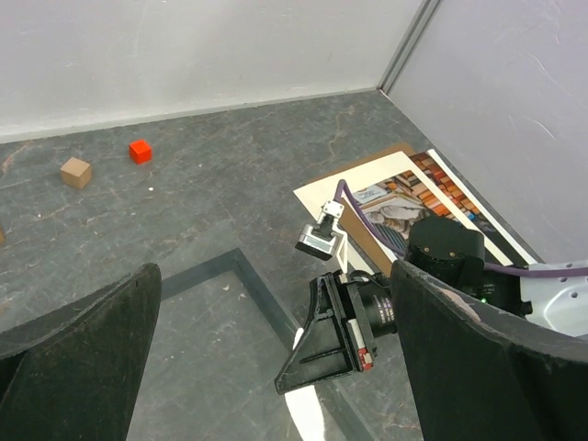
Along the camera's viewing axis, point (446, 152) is 946 millimetres out.
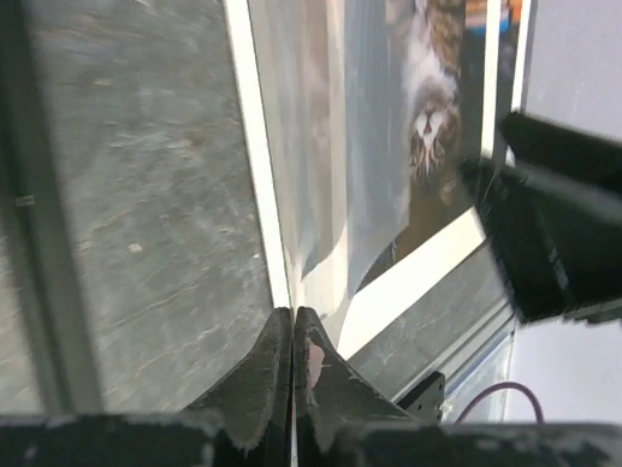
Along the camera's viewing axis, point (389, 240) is 407 millimetres out.
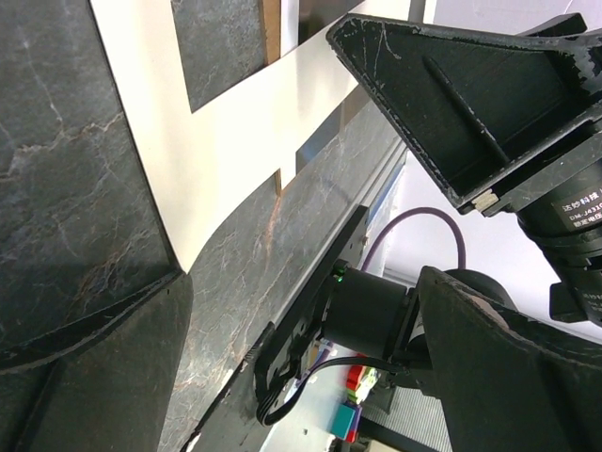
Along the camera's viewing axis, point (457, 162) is 158 millimetres out.
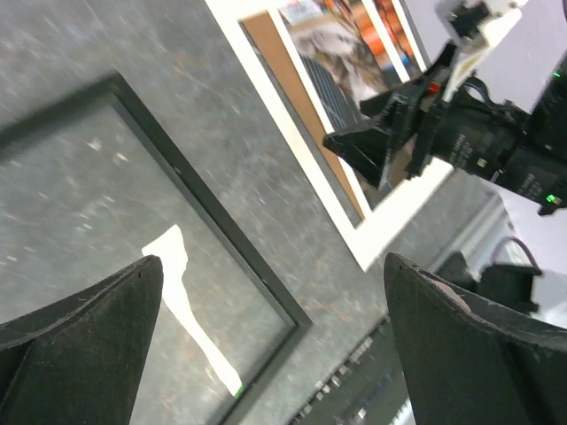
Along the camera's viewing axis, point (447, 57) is 325 millimetres out.
